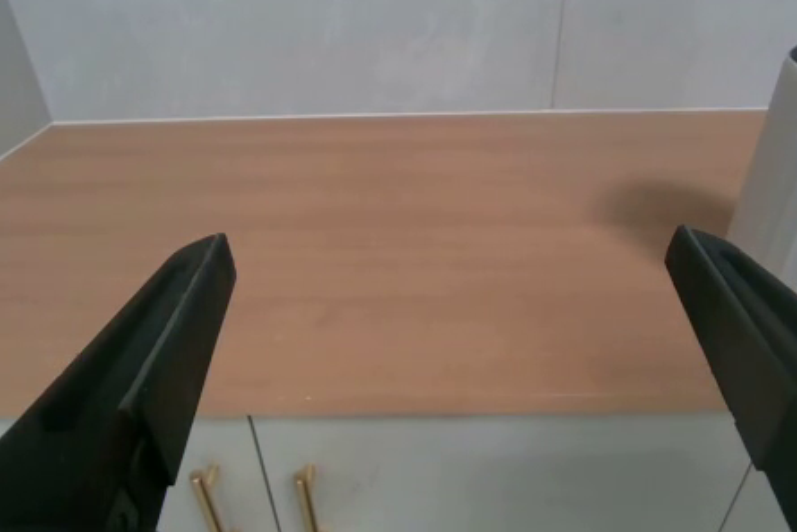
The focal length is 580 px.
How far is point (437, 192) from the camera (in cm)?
62.7
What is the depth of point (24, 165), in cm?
72.0
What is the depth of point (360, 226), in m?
0.56
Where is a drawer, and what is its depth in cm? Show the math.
Pixel: (505, 493)
Edge pixels: (273, 497), (734, 492)
Size in pixels = sqrt((734 - 273)^2 + (497 - 492)^2) = 461 px
Real size ≈ 36.0 cm
Distance from the camera = focal length * real size / size in pixels = 580 * 36.0 / 461 = 45.3 cm
